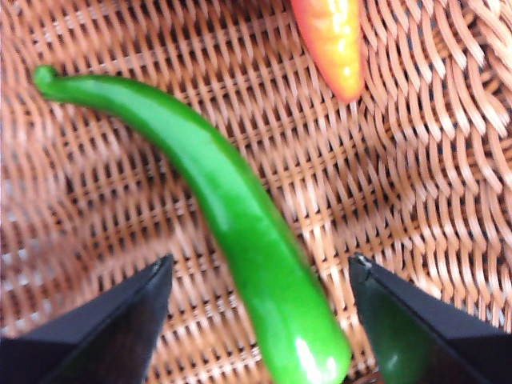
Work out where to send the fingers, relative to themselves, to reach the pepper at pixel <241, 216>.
0.7 centimeters left, 1.8 centimeters up, 0.2 centimeters forward
